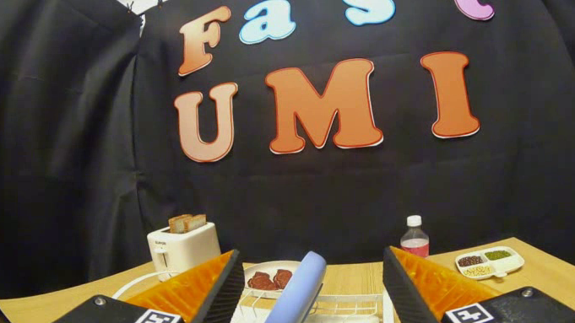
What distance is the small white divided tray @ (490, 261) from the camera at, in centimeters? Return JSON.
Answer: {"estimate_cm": 46.8}
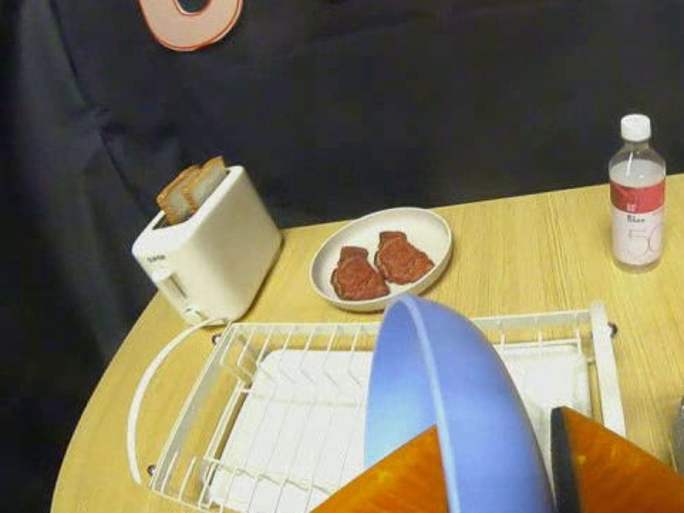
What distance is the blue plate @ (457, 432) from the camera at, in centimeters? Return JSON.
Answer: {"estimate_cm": 10.0}
